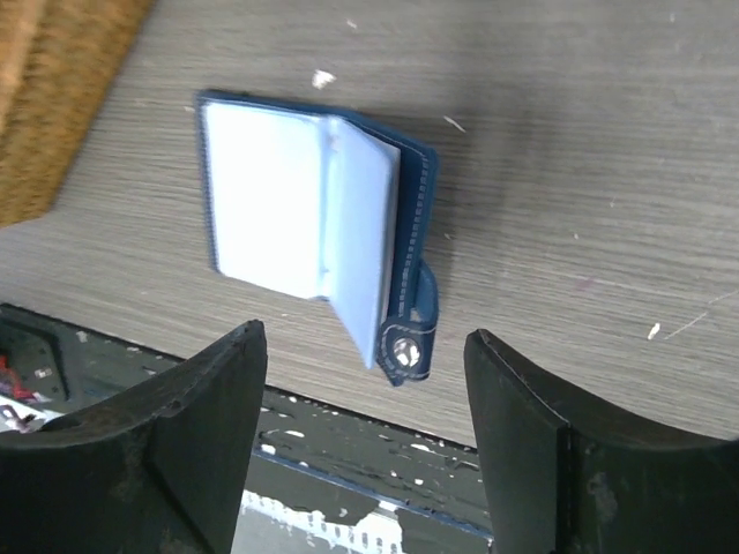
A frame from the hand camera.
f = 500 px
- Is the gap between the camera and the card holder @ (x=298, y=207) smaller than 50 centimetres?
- Yes.
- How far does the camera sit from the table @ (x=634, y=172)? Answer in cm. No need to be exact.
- Maybe 19 centimetres.
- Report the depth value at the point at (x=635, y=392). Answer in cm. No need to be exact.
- About 23 centimetres from the camera.
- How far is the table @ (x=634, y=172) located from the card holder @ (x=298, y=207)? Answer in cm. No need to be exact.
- My estimate is 15 centimetres.
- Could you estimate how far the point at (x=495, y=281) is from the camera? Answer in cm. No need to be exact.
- Looks like 24 centimetres.
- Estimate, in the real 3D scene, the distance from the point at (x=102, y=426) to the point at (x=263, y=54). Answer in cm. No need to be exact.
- Around 21 centimetres.
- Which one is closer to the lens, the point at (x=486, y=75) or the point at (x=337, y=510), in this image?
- The point at (x=486, y=75) sits closer.
